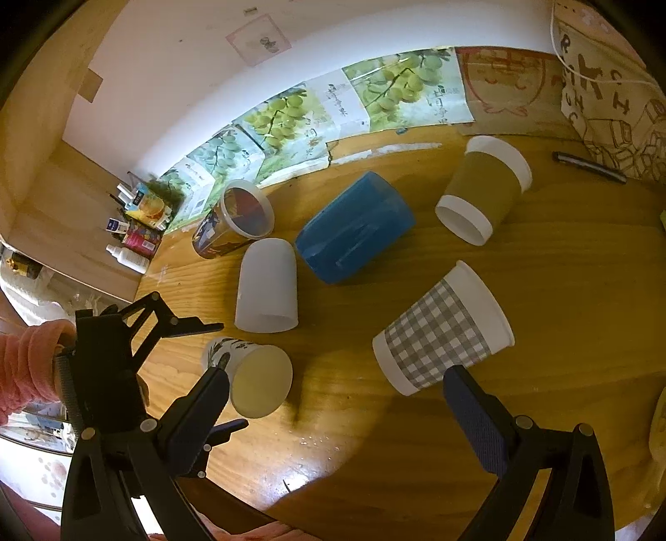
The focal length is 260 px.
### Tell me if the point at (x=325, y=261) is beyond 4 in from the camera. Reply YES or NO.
YES

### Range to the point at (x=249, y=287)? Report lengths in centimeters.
About 23.7 cm.

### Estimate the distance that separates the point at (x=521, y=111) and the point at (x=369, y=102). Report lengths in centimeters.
Close to 22.8 cm.

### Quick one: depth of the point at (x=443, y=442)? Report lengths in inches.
I'd say 6.6 in.

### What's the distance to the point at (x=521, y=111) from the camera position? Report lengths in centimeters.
About 22.0 cm.

